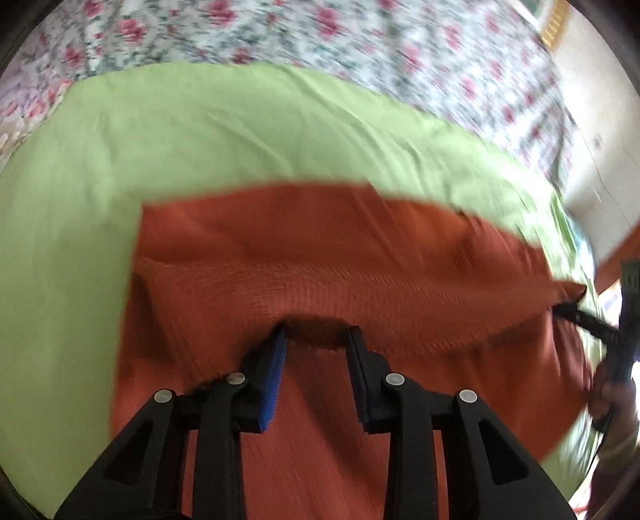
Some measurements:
### Please tell me the depth of the point at column 435, row 372 as seen from the camera.
151 millimeters.

### How far off is the light green sheet @ column 240, row 132 from whoever took this picture?
212 millimeters.

### Depth estimate for the point at column 418, row 88, please.
315 millimeters.

### I want to know how far the point at column 143, row 443 is from the camera.
47 millimeters.

